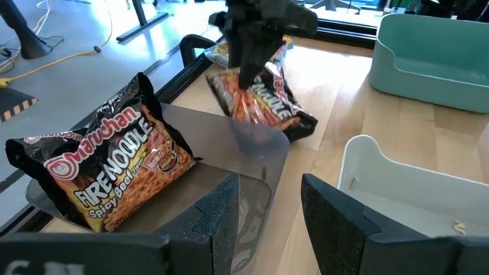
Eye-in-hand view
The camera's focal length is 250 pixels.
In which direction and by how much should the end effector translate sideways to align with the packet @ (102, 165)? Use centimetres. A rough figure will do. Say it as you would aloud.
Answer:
Left by fourteen centimetres
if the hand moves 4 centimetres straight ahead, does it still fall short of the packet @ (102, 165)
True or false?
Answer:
True
